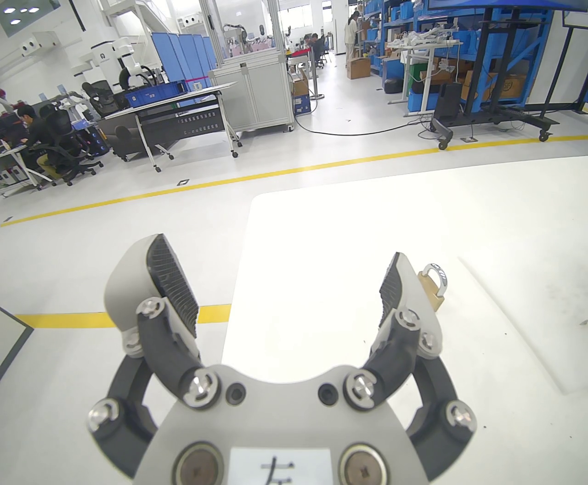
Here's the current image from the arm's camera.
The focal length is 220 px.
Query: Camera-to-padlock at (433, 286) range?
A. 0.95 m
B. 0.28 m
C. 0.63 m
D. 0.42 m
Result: B
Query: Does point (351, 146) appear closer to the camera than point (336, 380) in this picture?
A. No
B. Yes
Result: A
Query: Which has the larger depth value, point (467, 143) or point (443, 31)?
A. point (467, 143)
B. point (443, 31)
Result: B
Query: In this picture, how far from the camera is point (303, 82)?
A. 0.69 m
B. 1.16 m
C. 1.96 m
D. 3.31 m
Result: D
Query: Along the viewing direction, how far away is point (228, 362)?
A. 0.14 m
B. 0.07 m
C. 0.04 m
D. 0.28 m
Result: D
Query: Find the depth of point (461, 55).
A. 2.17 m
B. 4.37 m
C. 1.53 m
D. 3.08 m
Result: A
